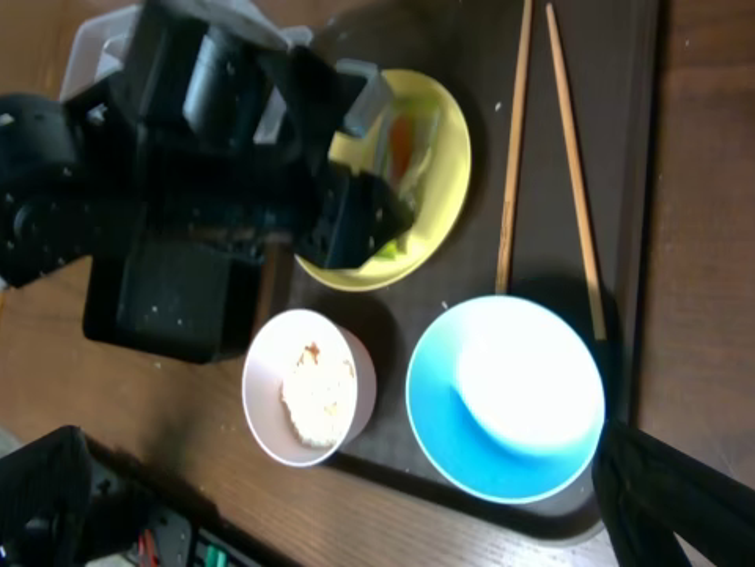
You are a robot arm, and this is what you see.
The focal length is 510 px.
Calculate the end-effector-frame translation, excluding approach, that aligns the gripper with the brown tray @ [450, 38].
right: 9.3 centimetres, up: 7.9 centimetres
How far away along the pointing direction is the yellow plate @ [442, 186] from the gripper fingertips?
31.6 centimetres
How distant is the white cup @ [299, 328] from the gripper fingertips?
33.6 centimetres
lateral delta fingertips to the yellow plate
right: 8.3 centimetres
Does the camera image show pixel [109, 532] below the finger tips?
yes
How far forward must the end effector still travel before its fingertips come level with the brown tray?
38.4 centimetres
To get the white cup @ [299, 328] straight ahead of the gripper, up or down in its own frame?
down
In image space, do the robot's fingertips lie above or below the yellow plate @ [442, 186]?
below
